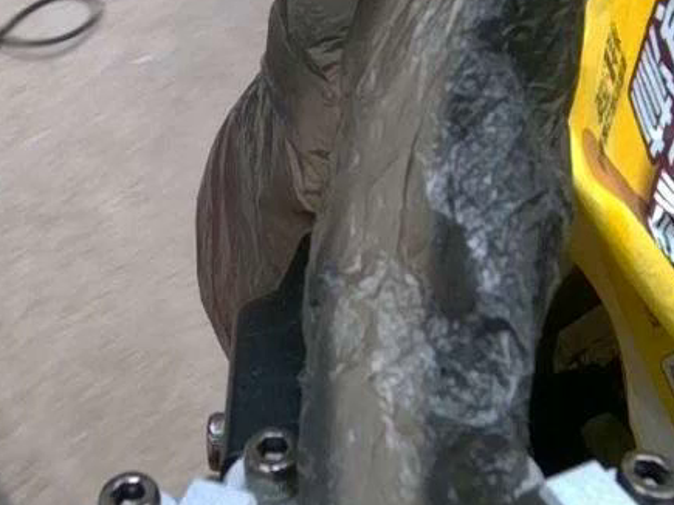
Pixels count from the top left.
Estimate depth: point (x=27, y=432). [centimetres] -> 60 centimetres
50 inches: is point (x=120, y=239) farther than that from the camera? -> No
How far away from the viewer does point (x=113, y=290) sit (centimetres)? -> 68 centimetres
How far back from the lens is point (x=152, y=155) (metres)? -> 0.77 metres
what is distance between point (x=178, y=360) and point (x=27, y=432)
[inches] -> 5 inches
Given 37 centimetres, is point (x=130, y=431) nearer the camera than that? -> No
